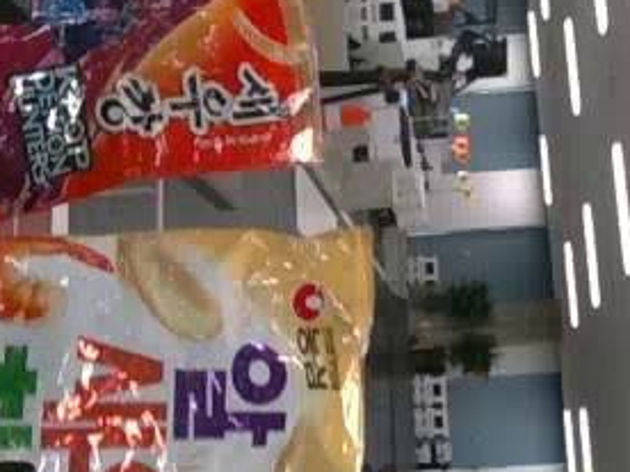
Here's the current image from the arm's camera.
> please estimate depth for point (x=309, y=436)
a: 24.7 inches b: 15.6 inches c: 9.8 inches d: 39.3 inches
b: 15.6 inches
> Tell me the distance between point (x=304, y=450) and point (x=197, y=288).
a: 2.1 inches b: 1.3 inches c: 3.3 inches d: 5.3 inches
c: 3.3 inches
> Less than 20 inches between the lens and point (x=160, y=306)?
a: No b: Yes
b: Yes
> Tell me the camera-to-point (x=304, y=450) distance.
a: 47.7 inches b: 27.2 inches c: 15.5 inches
c: 15.5 inches
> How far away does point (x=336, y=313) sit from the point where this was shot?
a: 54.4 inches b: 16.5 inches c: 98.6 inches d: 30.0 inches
b: 16.5 inches
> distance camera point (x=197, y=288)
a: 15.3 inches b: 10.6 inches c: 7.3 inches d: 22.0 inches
a: 15.3 inches
